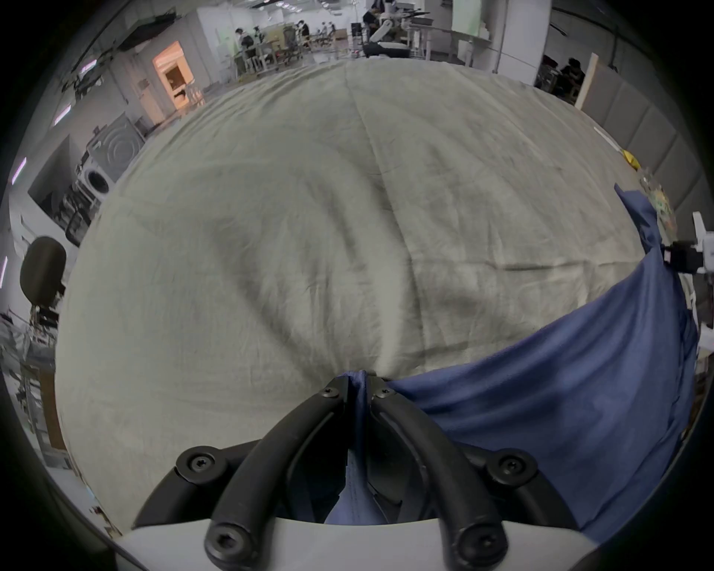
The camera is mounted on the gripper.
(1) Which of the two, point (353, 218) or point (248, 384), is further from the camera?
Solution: point (353, 218)
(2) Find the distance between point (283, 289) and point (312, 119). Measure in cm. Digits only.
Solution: 19.9
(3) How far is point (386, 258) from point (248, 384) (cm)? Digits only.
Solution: 9.5
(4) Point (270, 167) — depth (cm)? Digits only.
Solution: 14.8
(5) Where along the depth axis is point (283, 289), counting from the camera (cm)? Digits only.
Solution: 10.5
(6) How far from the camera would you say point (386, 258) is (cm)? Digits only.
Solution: 10.7
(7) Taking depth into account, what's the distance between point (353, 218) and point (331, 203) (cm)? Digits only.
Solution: 2.0
